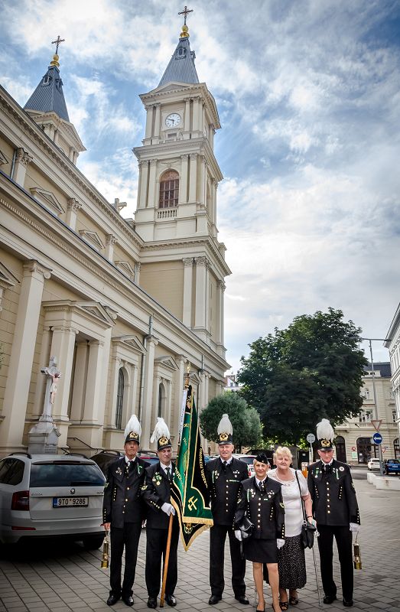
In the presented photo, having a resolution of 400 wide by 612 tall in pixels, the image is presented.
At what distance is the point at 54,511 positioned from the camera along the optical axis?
21.9 ft

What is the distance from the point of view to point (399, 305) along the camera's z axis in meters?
47.2

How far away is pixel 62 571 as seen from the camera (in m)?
6.38

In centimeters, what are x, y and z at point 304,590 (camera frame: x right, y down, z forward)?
(132, 362, 605)

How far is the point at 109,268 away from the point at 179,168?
64.1 ft

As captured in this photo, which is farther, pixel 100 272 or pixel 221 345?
pixel 221 345

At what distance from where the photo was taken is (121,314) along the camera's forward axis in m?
19.9

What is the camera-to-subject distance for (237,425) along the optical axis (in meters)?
26.7

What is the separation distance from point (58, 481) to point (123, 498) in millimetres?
1832

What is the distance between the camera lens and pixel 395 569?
7.04 meters

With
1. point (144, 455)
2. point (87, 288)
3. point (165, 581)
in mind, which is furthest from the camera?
point (87, 288)

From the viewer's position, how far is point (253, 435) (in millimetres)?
27297

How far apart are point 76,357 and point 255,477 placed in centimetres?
1288

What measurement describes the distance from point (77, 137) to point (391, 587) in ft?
120

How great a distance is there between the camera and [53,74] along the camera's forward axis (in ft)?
124

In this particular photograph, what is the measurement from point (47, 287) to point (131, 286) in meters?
5.49

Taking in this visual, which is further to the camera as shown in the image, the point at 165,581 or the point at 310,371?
the point at 310,371

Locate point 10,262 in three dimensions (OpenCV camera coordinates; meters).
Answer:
(-5.52, -1.28, 13.84)

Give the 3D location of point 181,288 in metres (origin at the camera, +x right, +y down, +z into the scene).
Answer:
(-1.28, -1.20, 33.00)

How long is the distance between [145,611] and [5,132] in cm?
1907

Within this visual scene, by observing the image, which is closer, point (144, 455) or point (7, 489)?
point (7, 489)

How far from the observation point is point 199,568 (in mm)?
7113

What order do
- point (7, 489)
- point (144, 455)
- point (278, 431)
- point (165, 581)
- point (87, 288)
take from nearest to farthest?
point (165, 581)
point (7, 489)
point (144, 455)
point (87, 288)
point (278, 431)
